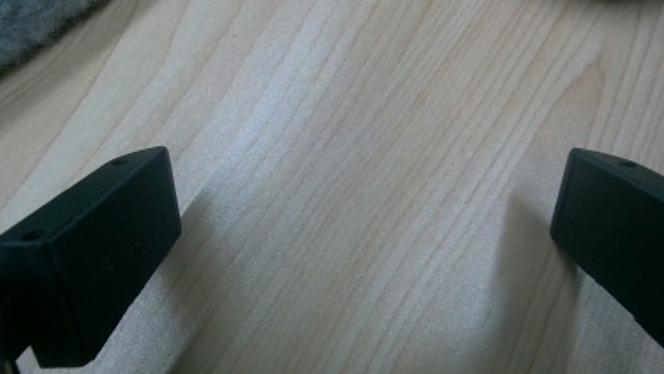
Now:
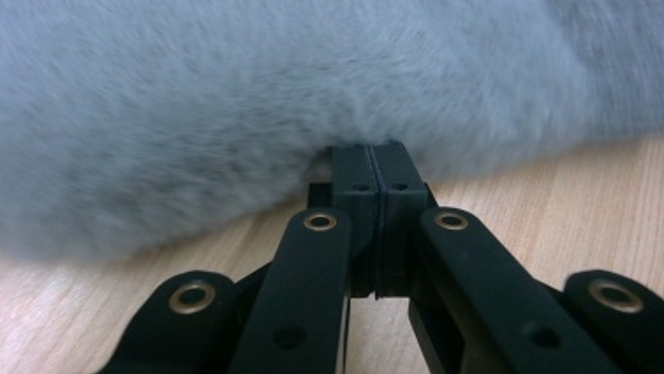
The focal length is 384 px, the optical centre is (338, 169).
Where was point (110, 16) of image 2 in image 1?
out of view
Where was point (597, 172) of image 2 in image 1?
out of view
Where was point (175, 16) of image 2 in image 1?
out of view
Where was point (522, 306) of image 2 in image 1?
on the gripper
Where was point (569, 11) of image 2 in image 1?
out of view
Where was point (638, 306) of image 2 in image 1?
on the gripper
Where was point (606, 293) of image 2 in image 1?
on the gripper
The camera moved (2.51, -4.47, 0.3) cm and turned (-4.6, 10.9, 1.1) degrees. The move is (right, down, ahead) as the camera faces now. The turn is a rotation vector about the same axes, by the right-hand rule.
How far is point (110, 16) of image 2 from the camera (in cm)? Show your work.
In image 1: out of view, so can't triangulate
Depth by eye: about 10.3 cm
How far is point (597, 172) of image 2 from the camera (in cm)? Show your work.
In image 1: out of view, so can't triangulate
Depth by eye: about 13.5 cm
